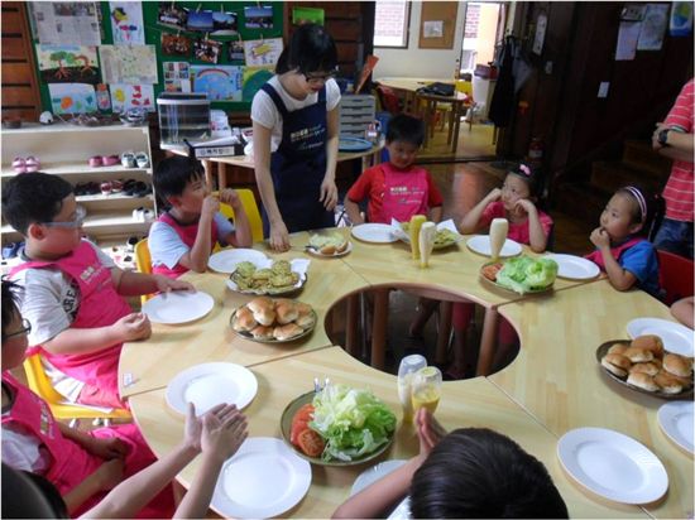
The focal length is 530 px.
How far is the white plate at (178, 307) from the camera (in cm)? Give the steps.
Edges: (141, 309), (214, 306)
Physical size ≈ 24.0 cm
Apparent size = √((214 − 141)² + (309 − 306)²) = 73 px
Distance from the camera = focal length × physical size ÷ apparent size = 530 × 24.0 ÷ 73 = 174.2 cm
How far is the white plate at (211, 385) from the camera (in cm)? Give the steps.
Edges: (165, 393), (258, 382)
Physical size ≈ 24.4 cm
Apparent size = √((258 − 165)² + (393 − 382)²) = 94 px
Distance from the camera = focal length × physical size ÷ apparent size = 530 × 24.4 ÷ 94 = 137.6 cm
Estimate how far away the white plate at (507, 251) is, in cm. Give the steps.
Edges: (465, 242), (521, 252)
Physical size ≈ 24.9 cm
Apparent size = √((521 − 465)² + (252 − 242)²) = 57 px
Distance from the camera = focal length × physical size ÷ apparent size = 530 × 24.9 ÷ 57 = 231.5 cm
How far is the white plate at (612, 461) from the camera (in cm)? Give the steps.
Edges: (557, 441), (668, 490)
Physical size ≈ 26.6 cm
Apparent size = √((668 − 557)² + (490 − 441)²) = 121 px
Distance from the camera = focal length × physical size ÷ apparent size = 530 × 26.6 ÷ 121 = 116.5 cm
